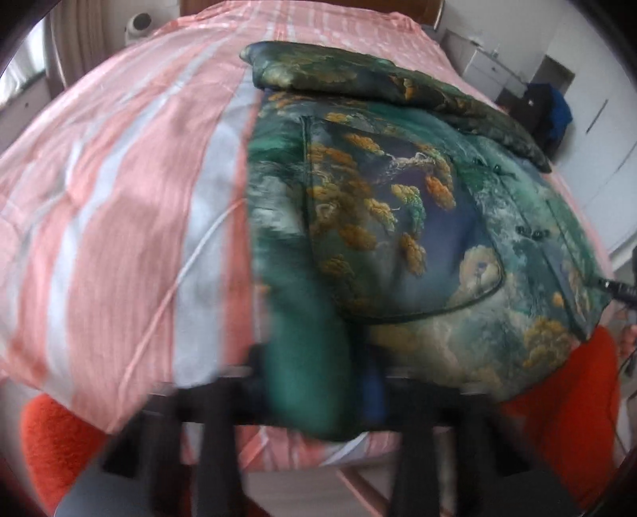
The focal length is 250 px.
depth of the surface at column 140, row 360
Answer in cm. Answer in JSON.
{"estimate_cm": 9.3}
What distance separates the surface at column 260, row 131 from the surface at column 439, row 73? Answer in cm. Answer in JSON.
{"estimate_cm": 96.2}
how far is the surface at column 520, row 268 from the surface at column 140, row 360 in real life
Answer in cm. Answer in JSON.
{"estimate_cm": 26.2}
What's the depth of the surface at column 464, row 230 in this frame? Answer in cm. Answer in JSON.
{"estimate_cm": 14.7}
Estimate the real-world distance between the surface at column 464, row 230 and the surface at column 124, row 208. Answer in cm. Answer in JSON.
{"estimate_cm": 23.7}
